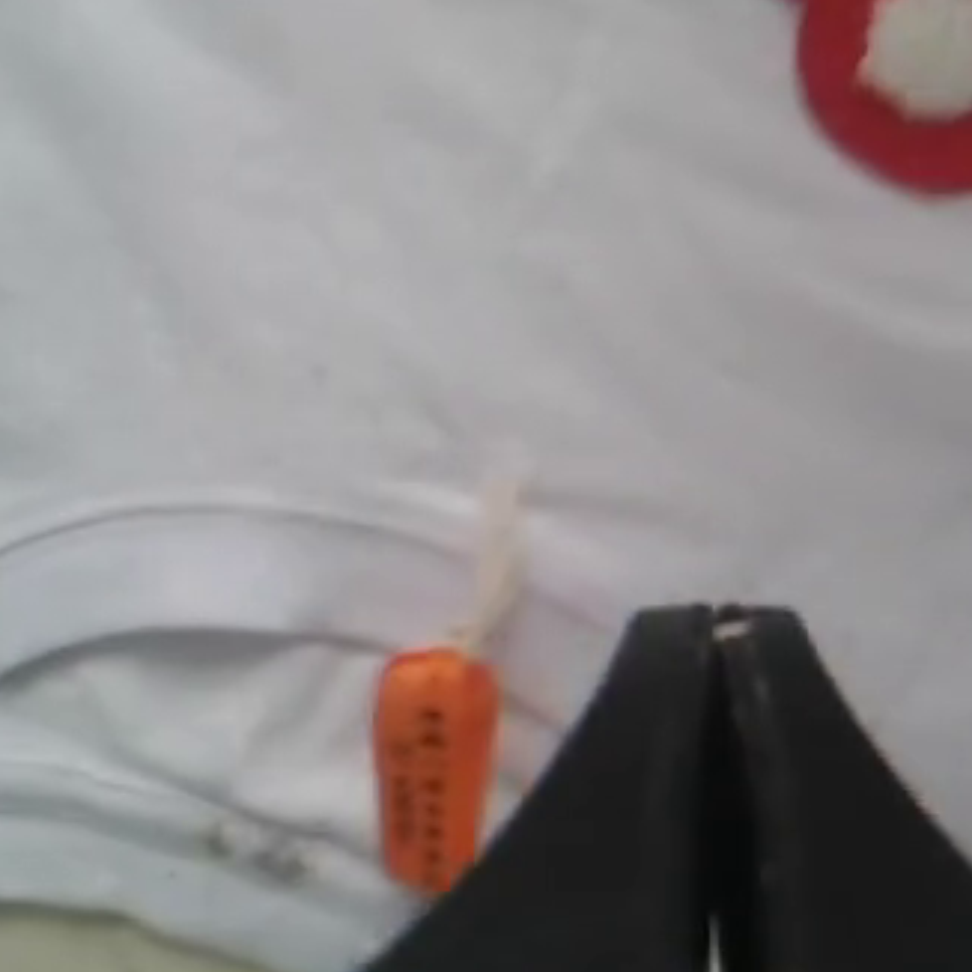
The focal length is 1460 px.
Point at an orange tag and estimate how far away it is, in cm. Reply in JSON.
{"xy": [436, 717], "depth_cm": 19.3}
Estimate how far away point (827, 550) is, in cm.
20.5
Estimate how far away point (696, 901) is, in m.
0.079
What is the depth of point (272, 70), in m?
0.218
